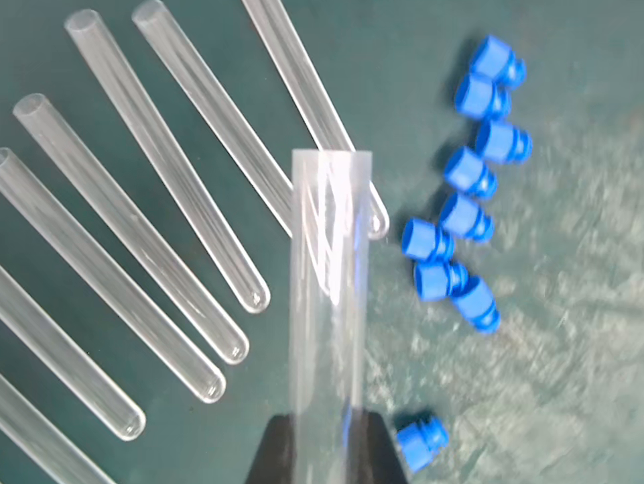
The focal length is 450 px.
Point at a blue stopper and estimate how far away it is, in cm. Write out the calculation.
Position in the image: (470, 176)
Edge pixels: (451, 156), (491, 197)
Size in the image = √((491 − 451)² + (197 − 156)²) = 57 px
Physical size ≈ 2.4 cm
Depth = focal length × physical size ÷ size in the image = 450 × 2.4 ÷ 57 = 18.9 cm
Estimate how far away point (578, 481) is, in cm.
19.8
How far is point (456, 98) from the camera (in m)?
0.20
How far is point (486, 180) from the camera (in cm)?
19.2
